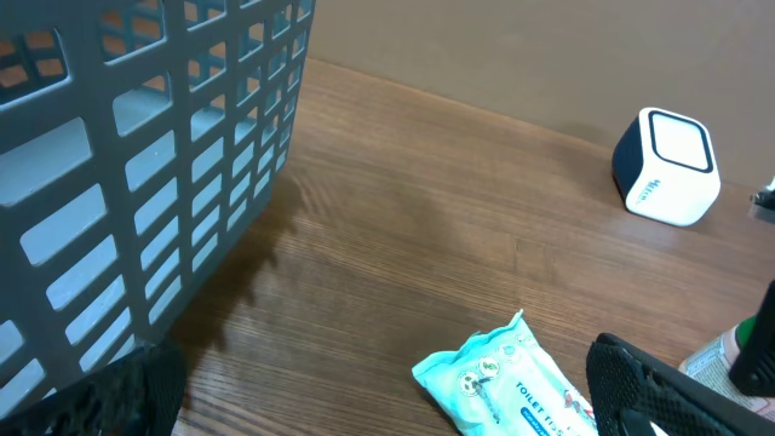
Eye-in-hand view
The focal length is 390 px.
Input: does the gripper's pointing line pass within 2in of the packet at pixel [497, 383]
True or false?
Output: False.
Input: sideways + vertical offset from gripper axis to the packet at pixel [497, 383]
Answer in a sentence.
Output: In the gripper's own frame, pointing the fingers straight at the packet at pixel [497, 383] calls for a shift of 0.062m right and 0.109m down.
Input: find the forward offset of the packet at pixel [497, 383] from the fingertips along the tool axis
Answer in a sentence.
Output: Along the gripper's pointing direction, the packet at pixel [497, 383] lies ahead of the fingertips by 0.088m.
